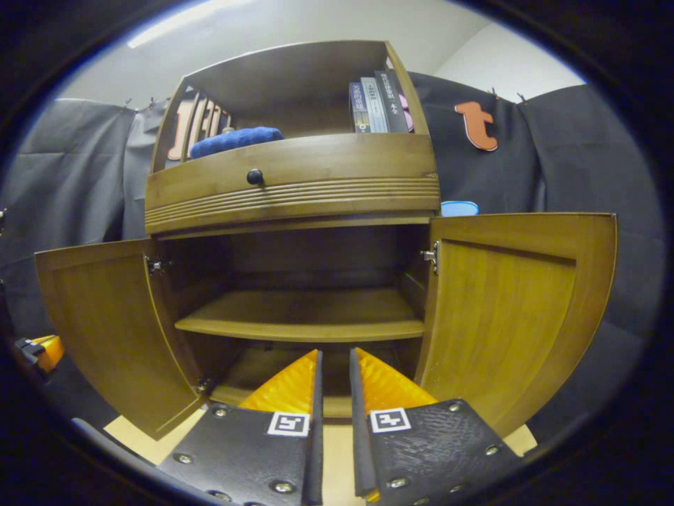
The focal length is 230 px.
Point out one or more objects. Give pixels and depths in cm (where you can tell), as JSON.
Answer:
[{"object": "dark knob", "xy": [255, 176], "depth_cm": 28.9}, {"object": "black booth cloth", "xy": [582, 161]}, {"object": "blue cloth", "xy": [234, 140], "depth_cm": 32.3}, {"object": "shoe cabinet", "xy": [294, 183], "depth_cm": 30.1}]

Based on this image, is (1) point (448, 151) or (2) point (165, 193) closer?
(2) point (165, 193)

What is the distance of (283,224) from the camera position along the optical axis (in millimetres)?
315

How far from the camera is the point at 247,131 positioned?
13.03 inches

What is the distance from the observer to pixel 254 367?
0.541m

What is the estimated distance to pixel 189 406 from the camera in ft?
0.992

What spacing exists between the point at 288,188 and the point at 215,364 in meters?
0.517

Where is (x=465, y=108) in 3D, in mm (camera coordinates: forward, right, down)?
(652, 547, -693)

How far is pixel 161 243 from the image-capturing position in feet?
1.131

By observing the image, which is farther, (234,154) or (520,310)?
(234,154)

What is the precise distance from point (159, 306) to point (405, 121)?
635 mm

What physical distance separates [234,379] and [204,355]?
4.78 inches

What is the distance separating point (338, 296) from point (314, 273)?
0.127 metres

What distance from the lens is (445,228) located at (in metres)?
0.271

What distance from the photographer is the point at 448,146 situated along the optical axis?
0.665 meters

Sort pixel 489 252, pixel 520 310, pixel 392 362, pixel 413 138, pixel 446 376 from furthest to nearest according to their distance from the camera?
pixel 392 362 > pixel 413 138 > pixel 446 376 > pixel 489 252 > pixel 520 310

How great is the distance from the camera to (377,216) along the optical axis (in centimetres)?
30.8

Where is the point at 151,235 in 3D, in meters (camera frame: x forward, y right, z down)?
(0.321, -0.350, -0.040)
